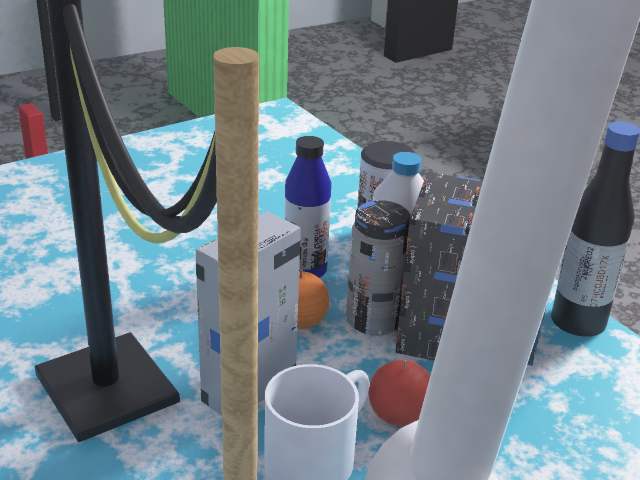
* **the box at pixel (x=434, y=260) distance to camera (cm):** 89.0
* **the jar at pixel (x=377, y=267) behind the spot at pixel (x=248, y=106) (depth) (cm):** 43.4
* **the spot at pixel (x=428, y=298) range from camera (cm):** 91.4
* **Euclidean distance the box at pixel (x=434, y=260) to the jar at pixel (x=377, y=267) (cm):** 6.6
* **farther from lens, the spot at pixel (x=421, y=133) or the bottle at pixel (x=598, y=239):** spot at pixel (x=421, y=133)
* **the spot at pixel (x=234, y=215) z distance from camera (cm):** 53.0
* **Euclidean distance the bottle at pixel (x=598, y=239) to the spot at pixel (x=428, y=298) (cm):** 18.2
